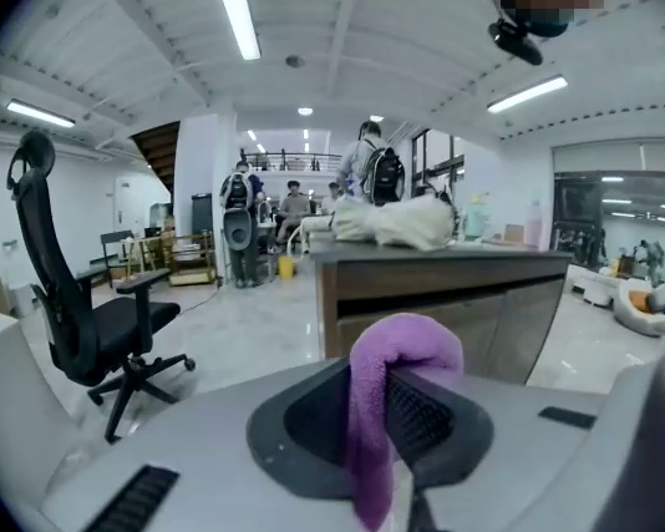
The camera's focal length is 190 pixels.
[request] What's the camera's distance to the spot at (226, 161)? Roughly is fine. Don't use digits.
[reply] two hundred thirty-eight centimetres
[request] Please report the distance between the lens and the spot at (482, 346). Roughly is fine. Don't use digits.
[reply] thirty-three centimetres
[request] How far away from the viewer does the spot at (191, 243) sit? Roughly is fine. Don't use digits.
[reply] two hundred eighty-one centimetres
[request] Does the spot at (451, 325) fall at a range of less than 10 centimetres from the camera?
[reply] no
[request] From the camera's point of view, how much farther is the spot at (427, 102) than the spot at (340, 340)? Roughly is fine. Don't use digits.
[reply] two hundred centimetres
